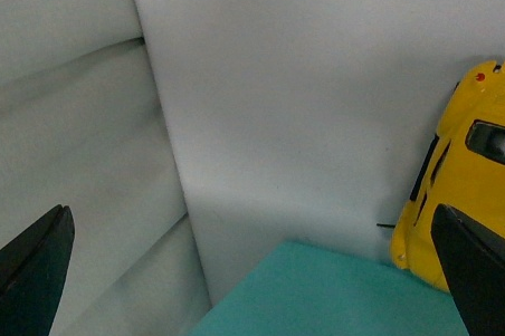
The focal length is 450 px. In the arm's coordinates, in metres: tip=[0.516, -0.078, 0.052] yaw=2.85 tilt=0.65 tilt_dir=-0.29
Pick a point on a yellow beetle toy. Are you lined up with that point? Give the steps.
Yellow beetle toy: pixel (496, 164)
Spot straight below the gripper: (406, 50)
Error right in the image ≈ 0.045 m
Error up in the image ≈ -0.019 m
Image right, in the arm's axes = (cos(yaw), sin(yaw)) = (cos(2.85), sin(2.85)) = (-0.958, 0.287)
Image up, in the arm's axes = (-sin(yaw), cos(yaw)) = (-0.287, -0.958)
Move = error right × image right + error up × image up = 0.045 × (-0.958, 0.287) + (-0.019) × (-0.287, -0.958) = (-0.038, 0.031) m
New position = tip + move = (0.516, -0.078) + (-0.038, 0.031) = (0.478, -0.047) m
Distance to move = √((-0.038)² + 0.031²) = 0.049 m
Lined up (within 0.02 m)? 0.049 ≥ 0.02, so no
